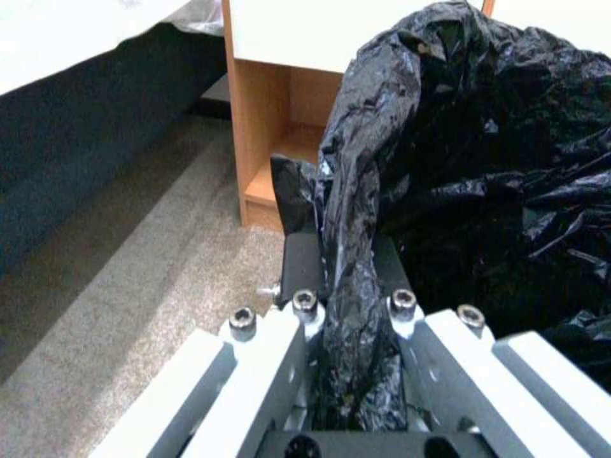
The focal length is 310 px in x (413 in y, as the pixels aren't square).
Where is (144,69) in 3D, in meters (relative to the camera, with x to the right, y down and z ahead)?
(-0.252, -0.188, 0.484)

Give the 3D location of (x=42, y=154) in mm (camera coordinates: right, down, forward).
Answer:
(-301, -64, 354)

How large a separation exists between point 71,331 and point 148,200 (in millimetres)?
288

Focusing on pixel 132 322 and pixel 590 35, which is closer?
pixel 590 35

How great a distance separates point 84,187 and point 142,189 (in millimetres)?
368

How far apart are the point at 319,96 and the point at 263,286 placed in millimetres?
426

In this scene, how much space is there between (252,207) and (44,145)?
368mm

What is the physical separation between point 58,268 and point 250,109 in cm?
43.9

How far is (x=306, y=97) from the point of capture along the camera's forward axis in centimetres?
82.5

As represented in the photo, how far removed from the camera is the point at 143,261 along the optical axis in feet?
2.028

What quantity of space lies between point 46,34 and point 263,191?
408 mm

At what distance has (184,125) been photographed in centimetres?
98.2

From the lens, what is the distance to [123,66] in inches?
17.49

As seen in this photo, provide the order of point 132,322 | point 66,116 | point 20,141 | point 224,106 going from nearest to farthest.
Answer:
point 20,141, point 66,116, point 132,322, point 224,106

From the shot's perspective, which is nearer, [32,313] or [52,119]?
[52,119]

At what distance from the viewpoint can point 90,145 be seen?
1.351 feet

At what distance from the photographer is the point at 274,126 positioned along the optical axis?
29.49 inches

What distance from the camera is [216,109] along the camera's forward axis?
102.9cm

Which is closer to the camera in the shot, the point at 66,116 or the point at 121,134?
the point at 66,116

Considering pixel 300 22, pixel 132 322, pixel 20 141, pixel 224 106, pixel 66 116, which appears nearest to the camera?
pixel 20 141

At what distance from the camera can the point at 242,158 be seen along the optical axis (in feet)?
2.004

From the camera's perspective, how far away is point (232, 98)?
55.0 centimetres

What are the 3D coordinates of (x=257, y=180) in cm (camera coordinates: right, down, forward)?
(-10.1, -7.7, 66.7)
